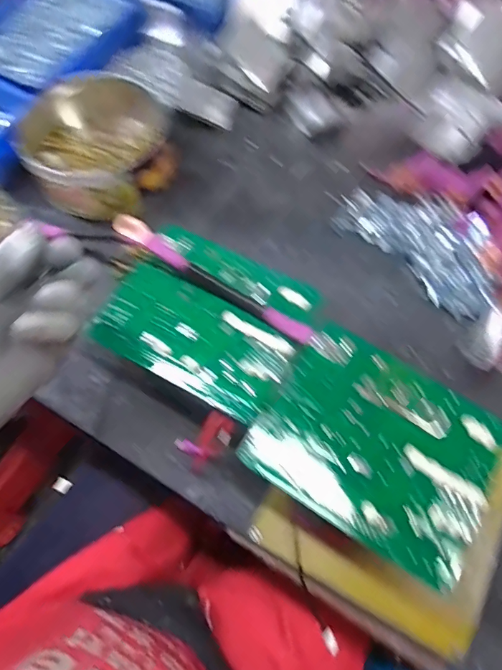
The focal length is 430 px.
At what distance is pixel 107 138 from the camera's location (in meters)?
0.512

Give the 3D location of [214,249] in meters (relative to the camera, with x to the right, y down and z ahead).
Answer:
(-0.032, -0.074, 0.376)

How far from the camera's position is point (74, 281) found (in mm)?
270

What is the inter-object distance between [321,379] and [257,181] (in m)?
0.278

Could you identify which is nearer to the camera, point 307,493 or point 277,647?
point 307,493

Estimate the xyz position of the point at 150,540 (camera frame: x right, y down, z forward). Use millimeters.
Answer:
(-116, 236, 499)

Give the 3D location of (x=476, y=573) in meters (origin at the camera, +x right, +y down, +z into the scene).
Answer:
(0.172, 0.181, 0.331)

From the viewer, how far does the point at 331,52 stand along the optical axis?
0.511 m

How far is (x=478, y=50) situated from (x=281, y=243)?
1.030 feet

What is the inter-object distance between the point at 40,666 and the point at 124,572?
23.3 cm

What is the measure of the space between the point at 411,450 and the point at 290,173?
0.341 metres

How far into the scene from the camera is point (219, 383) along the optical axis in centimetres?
32.4

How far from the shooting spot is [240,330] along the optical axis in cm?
34.0

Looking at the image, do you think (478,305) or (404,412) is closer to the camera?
(404,412)

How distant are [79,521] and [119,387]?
257 mm

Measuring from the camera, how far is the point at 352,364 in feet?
1.028

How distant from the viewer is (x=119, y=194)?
44.4 centimetres

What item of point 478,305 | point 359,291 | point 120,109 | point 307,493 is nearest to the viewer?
point 307,493

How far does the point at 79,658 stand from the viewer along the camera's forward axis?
0.898ft

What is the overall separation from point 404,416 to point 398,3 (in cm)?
53.7

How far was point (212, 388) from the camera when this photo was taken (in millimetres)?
322

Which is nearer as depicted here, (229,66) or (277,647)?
(277,647)

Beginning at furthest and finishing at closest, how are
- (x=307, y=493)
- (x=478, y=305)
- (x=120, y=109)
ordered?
(x=120, y=109)
(x=478, y=305)
(x=307, y=493)
